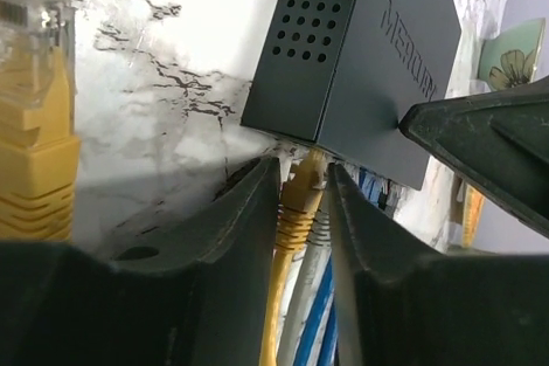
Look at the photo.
**Question:** Must the end effector translate rightward to align with the yellow plug seen at 23,140?
**Answer:** No

